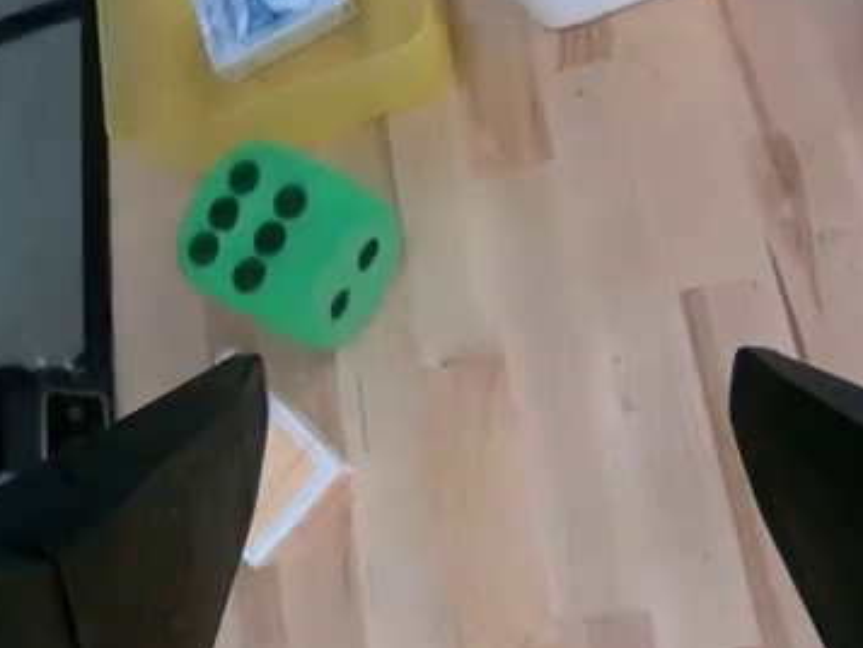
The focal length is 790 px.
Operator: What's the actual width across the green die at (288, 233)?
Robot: 104 mm
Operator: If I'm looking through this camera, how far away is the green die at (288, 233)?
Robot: 352 mm
